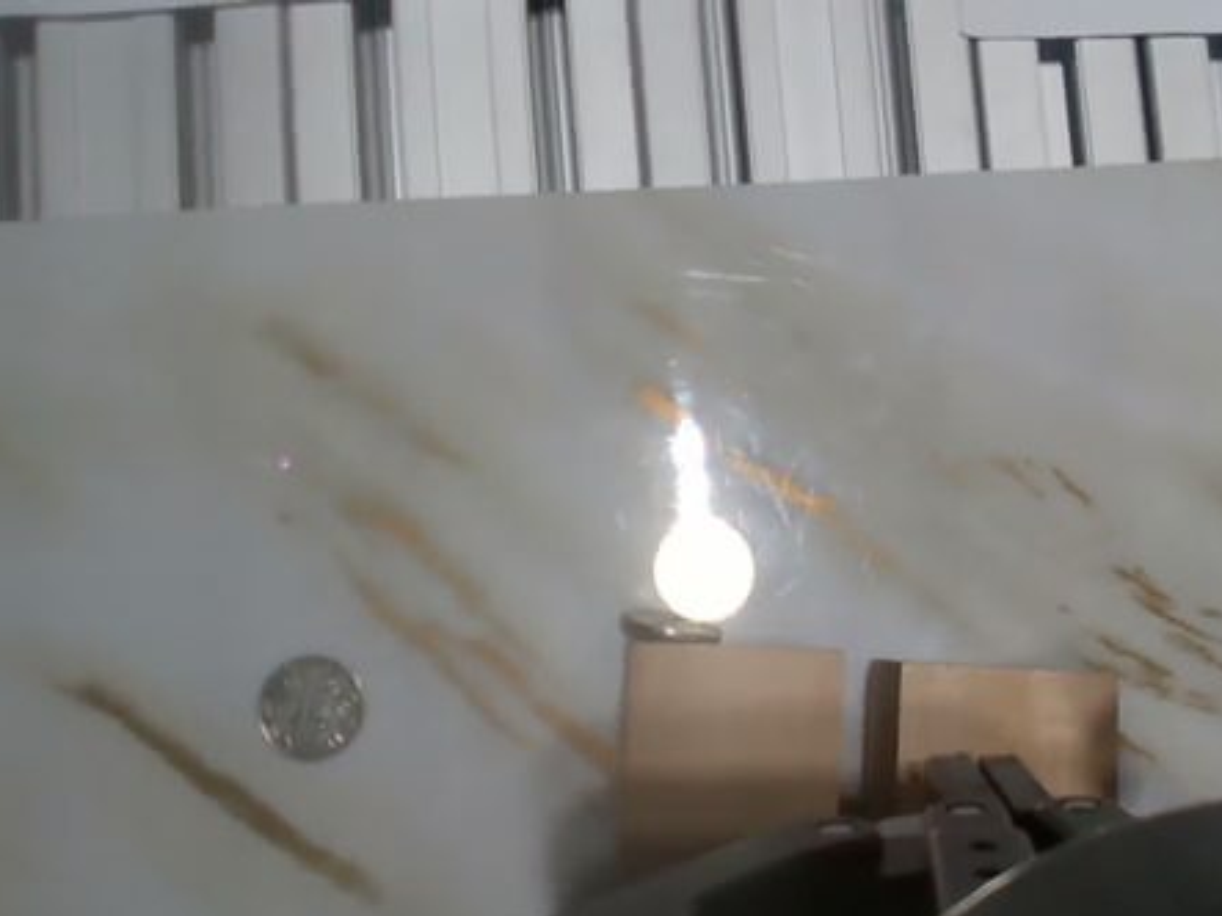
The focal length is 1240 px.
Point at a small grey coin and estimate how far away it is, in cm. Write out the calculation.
Position in the image: (310, 702)
Edge pixels: (260, 709), (362, 709)
Size in pixels = 362 - 260 = 102 px
Physical size ~ 2.4 cm
Depth = focal length * physical size / size in pixels = 1240 * 2.4 / 102 = 29.2 cm
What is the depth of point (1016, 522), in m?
0.322
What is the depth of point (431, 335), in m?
0.317
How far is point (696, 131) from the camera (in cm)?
32.9
